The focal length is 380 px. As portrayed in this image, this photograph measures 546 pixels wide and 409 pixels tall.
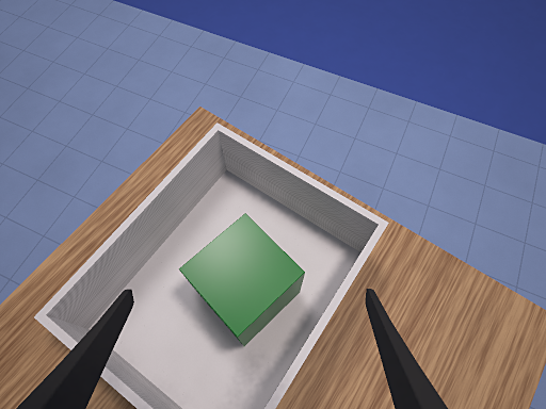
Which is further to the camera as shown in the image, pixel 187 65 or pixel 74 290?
pixel 187 65

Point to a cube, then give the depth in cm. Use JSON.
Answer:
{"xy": [244, 278], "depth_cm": 23.3}

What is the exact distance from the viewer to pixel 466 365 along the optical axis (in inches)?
10.45

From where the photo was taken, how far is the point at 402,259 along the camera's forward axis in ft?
0.982

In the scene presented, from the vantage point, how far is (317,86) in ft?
1.248

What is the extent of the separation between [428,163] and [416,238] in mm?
76

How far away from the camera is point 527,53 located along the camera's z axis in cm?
131.7

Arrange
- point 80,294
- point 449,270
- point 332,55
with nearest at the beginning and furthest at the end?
point 80,294 < point 449,270 < point 332,55

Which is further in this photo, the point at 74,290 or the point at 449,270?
the point at 449,270

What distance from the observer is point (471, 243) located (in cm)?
30.7

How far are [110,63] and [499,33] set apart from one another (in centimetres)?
145.5

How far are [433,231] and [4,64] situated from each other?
0.452 meters

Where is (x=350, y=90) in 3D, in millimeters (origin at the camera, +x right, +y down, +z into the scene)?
(77, -114, 378)

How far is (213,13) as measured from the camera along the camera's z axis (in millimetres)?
1412

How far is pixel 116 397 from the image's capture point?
25.7cm

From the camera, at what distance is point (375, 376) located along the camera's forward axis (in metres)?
0.263

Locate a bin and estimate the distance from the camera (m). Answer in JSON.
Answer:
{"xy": [170, 313], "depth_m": 0.279}

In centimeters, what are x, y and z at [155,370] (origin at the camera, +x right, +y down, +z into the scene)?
(-8.1, 11.5, 26.2)

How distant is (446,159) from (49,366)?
0.358 m
